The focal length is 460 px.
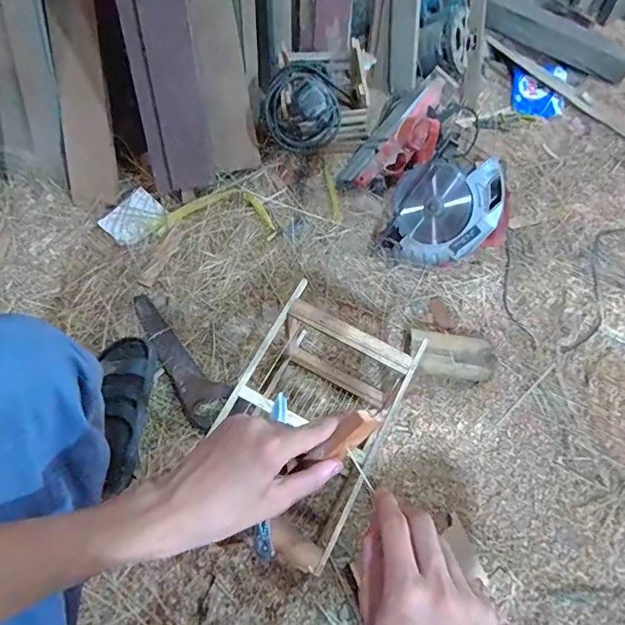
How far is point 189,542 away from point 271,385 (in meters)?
0.567

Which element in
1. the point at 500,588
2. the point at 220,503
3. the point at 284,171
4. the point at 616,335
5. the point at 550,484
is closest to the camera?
the point at 220,503

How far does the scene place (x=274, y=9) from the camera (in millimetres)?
1057

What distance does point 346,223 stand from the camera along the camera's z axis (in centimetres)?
106.5

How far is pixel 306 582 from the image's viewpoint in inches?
29.04

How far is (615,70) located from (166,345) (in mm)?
1393

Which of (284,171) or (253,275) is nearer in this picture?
(253,275)

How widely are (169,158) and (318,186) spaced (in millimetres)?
348

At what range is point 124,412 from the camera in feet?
2.424

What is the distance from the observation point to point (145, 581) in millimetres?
720

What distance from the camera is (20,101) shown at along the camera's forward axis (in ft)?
3.405

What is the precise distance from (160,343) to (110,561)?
0.647 meters

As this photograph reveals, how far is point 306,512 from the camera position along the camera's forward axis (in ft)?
2.579

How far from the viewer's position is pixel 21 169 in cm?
109.2

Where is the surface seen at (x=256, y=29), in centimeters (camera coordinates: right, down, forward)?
(-12.6, -63.8, 103.5)

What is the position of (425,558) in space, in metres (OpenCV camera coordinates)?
(0.072, 0.157, 0.292)

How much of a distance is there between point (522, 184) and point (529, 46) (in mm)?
475

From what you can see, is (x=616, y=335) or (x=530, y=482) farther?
(x=616, y=335)

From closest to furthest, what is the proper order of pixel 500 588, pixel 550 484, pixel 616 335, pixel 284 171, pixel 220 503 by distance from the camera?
pixel 220 503 < pixel 500 588 < pixel 550 484 < pixel 616 335 < pixel 284 171

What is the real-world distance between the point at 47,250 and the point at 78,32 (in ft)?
1.522

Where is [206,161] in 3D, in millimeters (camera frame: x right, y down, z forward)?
(-245, -351, 1061)

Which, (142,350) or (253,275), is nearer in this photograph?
(142,350)

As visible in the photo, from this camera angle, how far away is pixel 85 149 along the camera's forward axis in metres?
1.047
